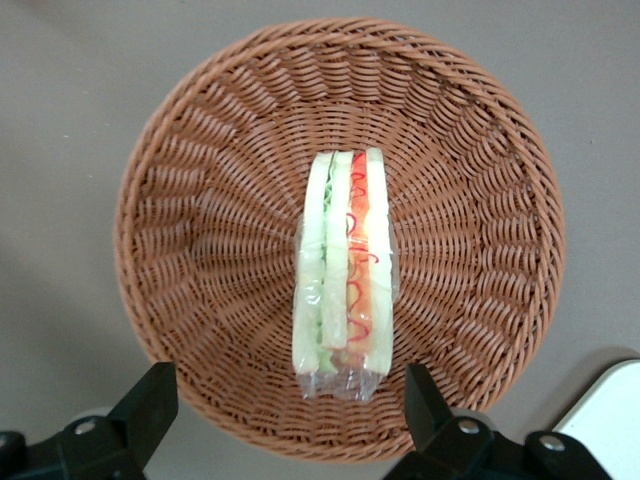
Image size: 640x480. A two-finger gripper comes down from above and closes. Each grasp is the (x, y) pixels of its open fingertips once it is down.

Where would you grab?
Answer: [[284, 276], [409, 323]]

